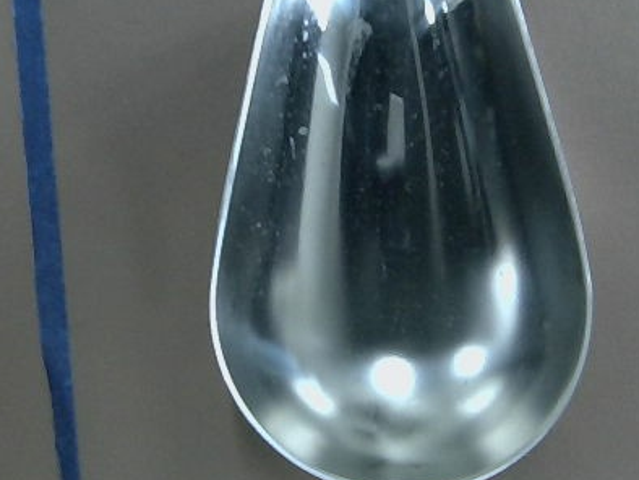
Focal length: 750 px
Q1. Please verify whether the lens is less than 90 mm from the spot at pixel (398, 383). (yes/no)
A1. no

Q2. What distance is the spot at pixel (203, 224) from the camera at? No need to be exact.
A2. 240 mm, roughly.

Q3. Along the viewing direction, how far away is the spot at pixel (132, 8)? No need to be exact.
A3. I'd estimate 237 mm.

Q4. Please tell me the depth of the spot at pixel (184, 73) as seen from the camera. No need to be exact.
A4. Looks like 237 mm.

